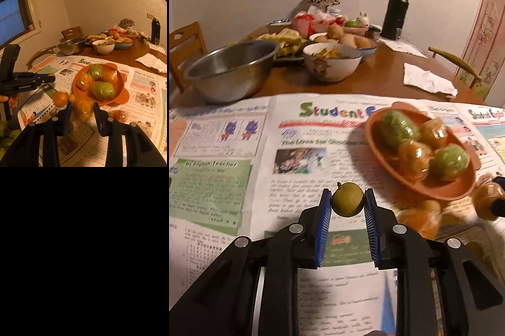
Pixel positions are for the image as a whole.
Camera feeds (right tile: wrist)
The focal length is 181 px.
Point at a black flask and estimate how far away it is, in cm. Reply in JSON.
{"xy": [395, 15], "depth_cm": 65.0}
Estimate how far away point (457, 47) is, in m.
1.220
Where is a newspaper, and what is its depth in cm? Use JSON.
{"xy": [230, 170], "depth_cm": 17.0}
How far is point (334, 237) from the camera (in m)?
0.144
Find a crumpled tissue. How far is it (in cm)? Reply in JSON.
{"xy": [429, 81], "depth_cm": 41.6}
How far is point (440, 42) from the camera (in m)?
1.170
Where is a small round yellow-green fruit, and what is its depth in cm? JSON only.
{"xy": [348, 204], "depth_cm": 11.0}
